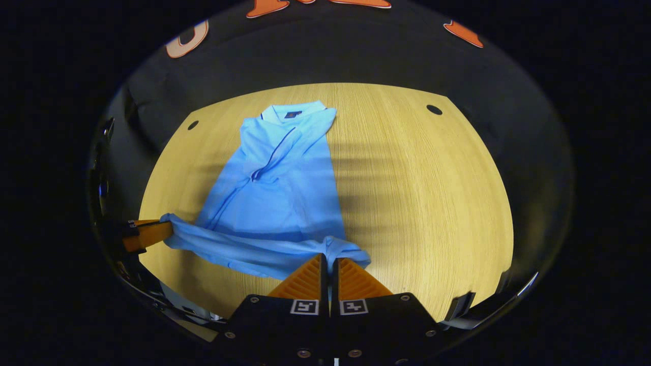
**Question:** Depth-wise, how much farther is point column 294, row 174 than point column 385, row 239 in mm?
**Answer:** About 63 millimetres.

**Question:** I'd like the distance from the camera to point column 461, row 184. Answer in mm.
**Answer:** About 244 millimetres.

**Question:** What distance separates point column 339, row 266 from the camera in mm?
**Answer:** About 117 millimetres.

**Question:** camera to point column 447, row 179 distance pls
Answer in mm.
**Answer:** About 252 millimetres.

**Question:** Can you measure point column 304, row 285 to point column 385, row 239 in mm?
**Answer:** About 159 millimetres.

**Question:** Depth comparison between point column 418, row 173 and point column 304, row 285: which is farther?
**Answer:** Point column 418, row 173.

